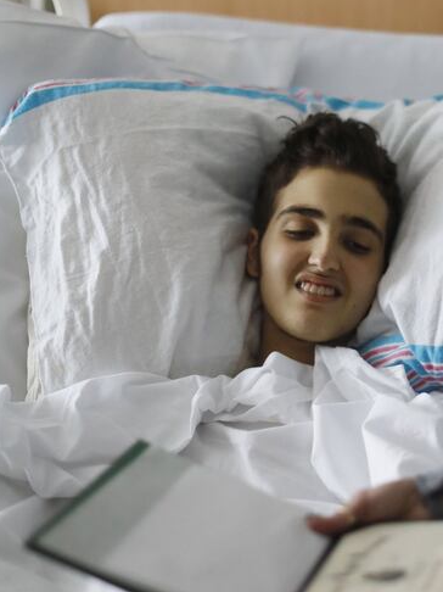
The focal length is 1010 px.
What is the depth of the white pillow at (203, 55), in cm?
177.2
